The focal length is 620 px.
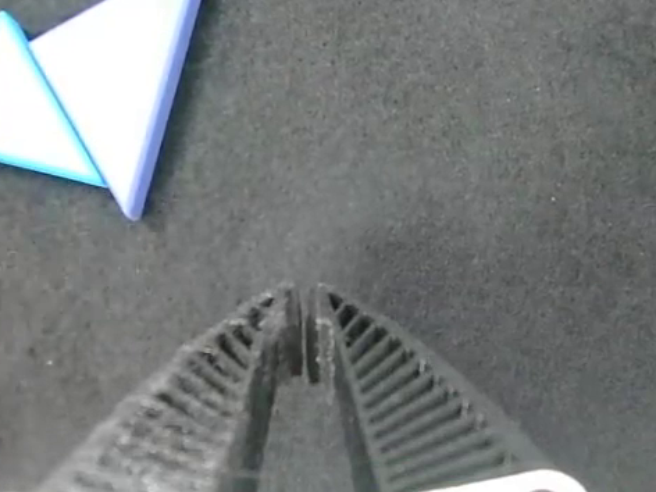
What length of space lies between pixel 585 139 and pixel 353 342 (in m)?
0.086

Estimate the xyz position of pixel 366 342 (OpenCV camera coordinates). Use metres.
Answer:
(0.007, 0.018, 0.115)

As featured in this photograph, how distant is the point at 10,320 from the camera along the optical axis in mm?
155

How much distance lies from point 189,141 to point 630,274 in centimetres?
11.5

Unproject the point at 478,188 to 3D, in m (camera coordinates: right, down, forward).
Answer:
(0.038, -0.015, 0.156)

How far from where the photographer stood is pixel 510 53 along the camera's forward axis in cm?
15.9

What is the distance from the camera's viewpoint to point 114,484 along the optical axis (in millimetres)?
85

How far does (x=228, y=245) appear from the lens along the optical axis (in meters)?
0.156

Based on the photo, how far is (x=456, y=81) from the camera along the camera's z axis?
15.9cm

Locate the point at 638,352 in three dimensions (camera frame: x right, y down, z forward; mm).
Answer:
(76, 26, 150)

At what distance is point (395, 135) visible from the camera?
0.518 ft

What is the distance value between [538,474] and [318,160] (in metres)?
0.096

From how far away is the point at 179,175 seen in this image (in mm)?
158

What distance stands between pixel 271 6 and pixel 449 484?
0.127 metres

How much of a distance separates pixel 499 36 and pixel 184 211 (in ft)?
0.303

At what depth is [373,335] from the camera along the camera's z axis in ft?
0.381

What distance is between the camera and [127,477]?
0.281 feet

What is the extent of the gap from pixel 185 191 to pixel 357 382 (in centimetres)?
7.6
